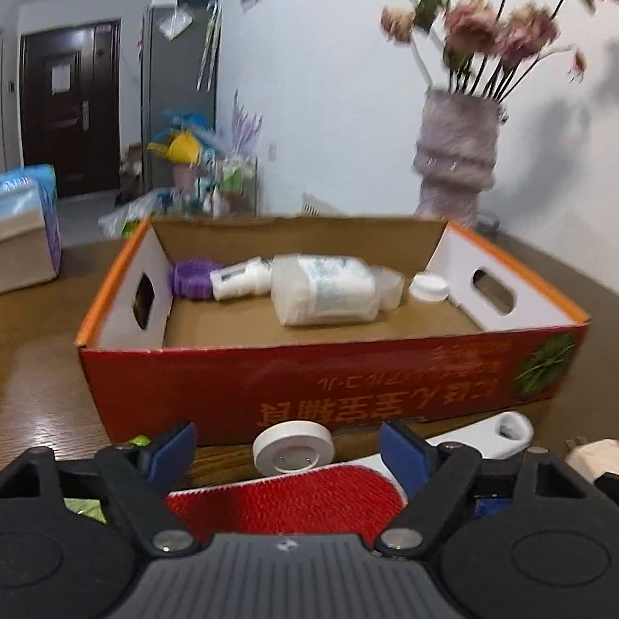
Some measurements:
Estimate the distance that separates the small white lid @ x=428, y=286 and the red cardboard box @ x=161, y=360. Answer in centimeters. 29.2
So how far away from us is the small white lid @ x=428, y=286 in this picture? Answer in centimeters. 37.8
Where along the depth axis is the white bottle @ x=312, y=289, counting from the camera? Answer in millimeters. 305
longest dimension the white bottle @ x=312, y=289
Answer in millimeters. 88
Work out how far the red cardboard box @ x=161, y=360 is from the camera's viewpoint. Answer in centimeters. 17.3
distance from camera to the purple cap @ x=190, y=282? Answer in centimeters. 34.4
